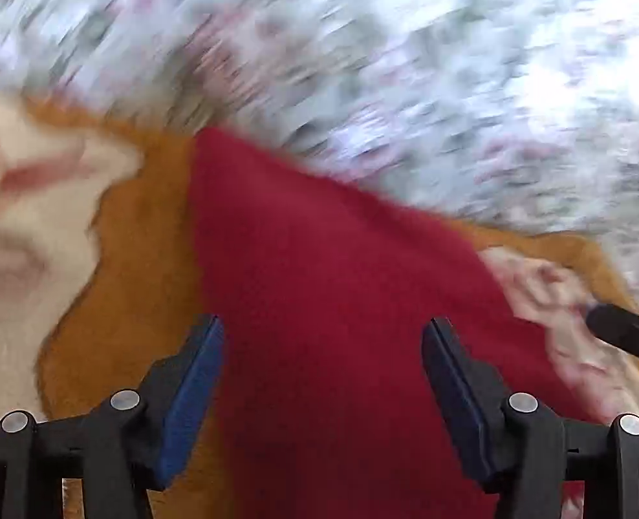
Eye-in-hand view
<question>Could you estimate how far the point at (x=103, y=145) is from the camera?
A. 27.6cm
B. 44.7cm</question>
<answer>A</answer>
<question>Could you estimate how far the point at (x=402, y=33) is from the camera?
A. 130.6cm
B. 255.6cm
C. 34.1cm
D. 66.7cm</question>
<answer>C</answer>
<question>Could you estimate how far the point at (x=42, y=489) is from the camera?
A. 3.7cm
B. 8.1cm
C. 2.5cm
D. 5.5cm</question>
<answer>D</answer>
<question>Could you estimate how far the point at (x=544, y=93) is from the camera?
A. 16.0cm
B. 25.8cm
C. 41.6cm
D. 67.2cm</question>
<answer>C</answer>
